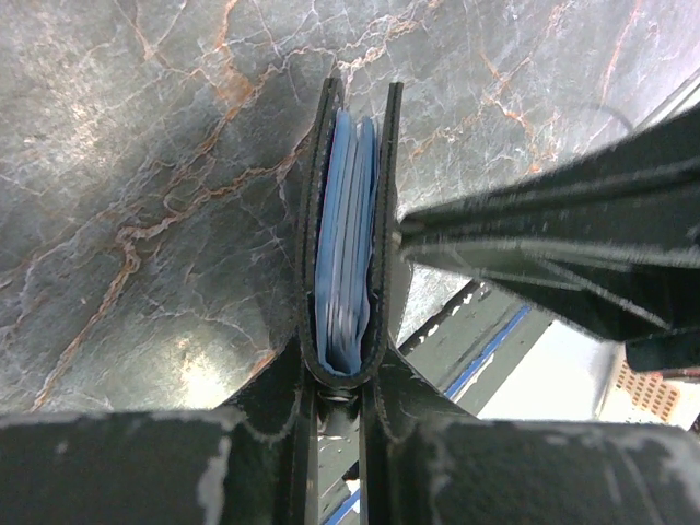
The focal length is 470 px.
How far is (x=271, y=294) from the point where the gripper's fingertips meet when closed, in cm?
2.4

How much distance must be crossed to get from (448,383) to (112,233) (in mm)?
223

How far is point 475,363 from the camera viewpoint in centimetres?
30.0

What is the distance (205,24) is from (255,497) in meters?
0.107

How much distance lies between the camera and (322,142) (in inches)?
4.20

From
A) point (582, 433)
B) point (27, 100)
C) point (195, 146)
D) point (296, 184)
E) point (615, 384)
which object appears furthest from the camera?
point (615, 384)

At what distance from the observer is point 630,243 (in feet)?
0.357

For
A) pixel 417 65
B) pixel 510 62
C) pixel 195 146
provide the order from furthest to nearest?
1. pixel 510 62
2. pixel 417 65
3. pixel 195 146

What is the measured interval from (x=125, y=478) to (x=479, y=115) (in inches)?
8.31

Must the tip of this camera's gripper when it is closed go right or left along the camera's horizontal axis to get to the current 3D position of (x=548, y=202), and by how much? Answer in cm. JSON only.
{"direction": "right", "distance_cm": 5.5}

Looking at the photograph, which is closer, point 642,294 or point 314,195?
point 314,195

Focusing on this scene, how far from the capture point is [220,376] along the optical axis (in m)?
0.148

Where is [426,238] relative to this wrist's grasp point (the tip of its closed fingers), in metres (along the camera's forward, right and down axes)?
(-0.011, 0.025, -0.026)

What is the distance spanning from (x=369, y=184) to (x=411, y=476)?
0.079 m

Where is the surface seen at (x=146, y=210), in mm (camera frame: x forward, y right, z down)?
(114, -49, -13)

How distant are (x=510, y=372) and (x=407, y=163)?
231mm

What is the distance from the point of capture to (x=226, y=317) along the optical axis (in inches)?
5.62

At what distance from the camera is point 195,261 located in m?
0.128

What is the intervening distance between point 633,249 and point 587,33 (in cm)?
22.0

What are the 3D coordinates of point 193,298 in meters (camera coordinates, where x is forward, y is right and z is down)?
(0.132, -0.044, 0.010)

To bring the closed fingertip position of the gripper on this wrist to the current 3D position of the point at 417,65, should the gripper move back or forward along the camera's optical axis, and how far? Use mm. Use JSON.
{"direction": "forward", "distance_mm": 21}

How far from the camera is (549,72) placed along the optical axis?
0.251m

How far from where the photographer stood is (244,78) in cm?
12.1

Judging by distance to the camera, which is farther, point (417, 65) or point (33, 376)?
point (417, 65)

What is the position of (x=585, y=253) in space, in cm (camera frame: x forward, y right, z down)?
(11.6, 5.8, -0.2)

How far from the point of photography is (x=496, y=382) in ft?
1.106

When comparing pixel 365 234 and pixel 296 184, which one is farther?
pixel 296 184
